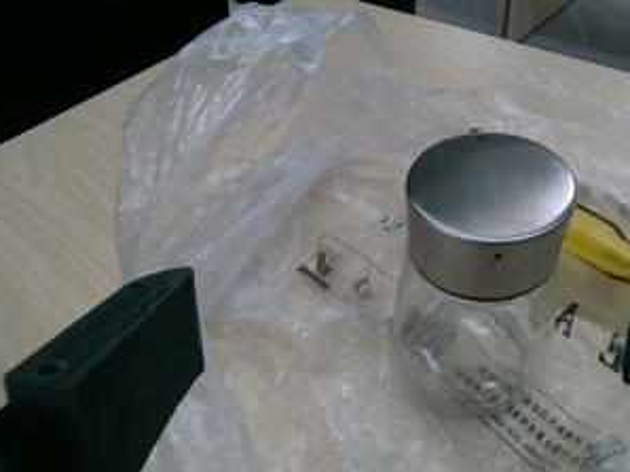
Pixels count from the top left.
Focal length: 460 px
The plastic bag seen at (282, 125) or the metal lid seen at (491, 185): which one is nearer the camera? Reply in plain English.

When the plastic bag seen at (282, 125) and the metal lid seen at (491, 185) are compared by distance to the camera, the closer is the metal lid.

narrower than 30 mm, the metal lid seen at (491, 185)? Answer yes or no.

No

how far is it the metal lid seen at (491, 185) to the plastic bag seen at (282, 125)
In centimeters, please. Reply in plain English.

The distance separating the metal lid seen at (491, 185) and the plastic bag seen at (282, 125) is roughly 16.0 cm.

